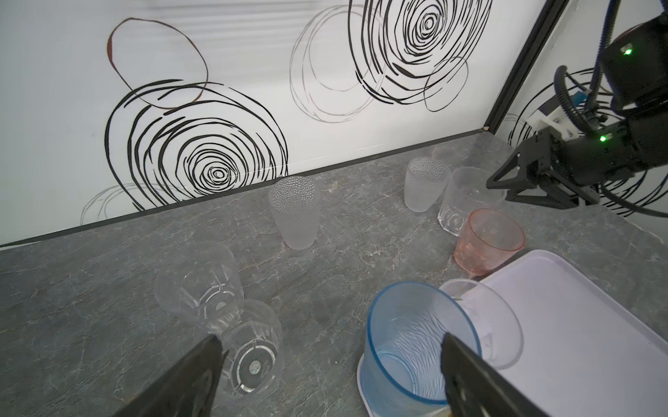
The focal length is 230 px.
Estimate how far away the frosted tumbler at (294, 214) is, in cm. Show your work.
Real size ≈ 11.1 cm
Endpoints: (294, 176), (294, 248)
Size in the image = 248 − 176 = 72 px
Depth = focal length × real size / size in the image = 230 × 11.1 / 72 = 35.5 cm
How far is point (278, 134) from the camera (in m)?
0.490
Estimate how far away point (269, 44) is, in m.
0.389
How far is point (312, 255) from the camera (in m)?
0.387
